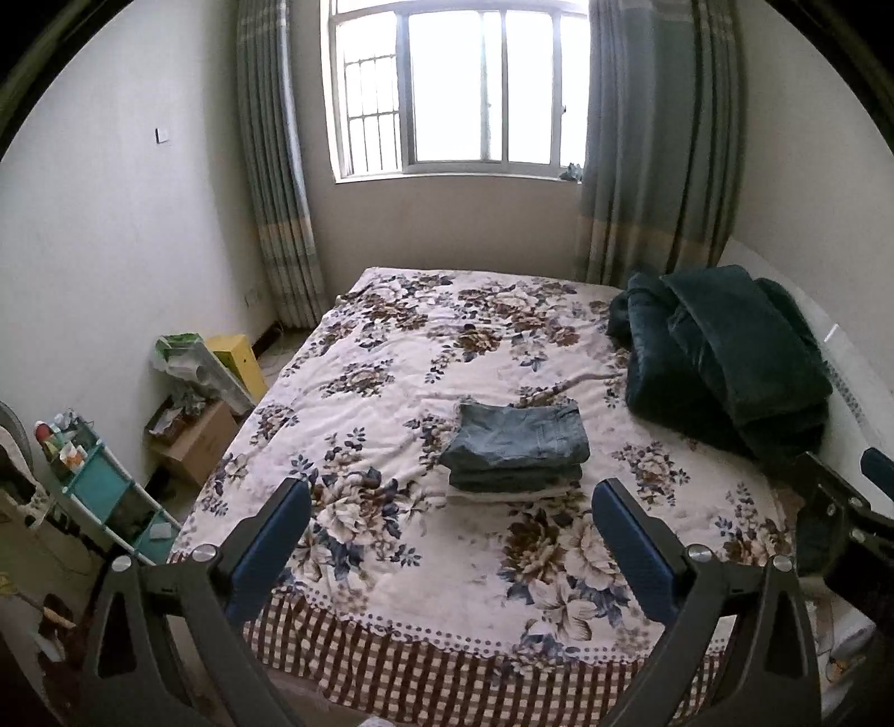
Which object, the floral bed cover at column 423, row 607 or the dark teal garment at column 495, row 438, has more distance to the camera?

dark teal garment

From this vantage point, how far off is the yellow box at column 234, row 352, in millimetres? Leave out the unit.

1494

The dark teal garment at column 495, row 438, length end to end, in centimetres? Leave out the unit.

29.4

